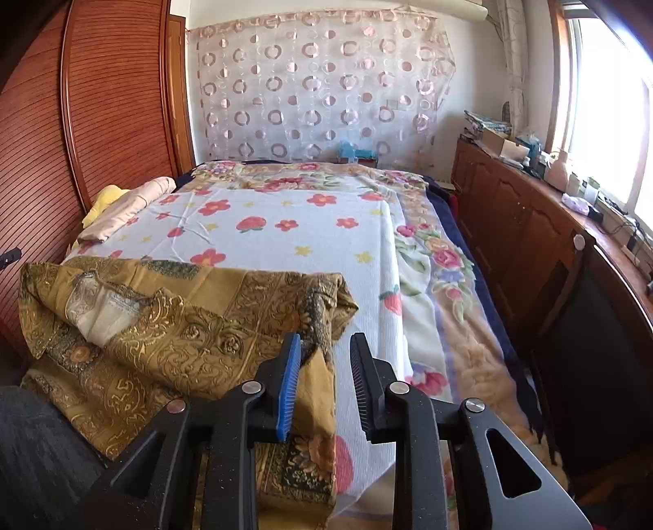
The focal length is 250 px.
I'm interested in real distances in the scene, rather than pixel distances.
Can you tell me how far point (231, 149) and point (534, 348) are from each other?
8.720 ft

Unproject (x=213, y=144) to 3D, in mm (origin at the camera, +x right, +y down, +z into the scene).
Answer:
(-1044, -1296, 1988)

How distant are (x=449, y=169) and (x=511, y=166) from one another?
2.764ft

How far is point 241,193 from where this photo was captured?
52.2 cm

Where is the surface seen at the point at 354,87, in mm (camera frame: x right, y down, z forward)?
(242, -1526, 1557)

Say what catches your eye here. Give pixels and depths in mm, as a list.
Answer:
- flower-print bed (286, 228): 401 mm

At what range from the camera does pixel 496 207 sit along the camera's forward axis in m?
1.23

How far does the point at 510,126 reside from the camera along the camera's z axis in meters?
1.24

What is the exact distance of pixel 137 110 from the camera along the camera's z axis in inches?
31.33

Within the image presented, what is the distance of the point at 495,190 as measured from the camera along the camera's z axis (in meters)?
1.23

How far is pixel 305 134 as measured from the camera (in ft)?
6.17

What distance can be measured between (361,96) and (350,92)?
0.317 feet

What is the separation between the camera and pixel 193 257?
13.90 inches

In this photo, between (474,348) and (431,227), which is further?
(431,227)

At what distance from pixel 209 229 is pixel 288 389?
1.318ft

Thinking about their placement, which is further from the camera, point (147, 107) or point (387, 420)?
point (147, 107)

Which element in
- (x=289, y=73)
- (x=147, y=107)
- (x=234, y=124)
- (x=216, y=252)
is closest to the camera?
(x=216, y=252)

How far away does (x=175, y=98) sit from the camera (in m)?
1.51
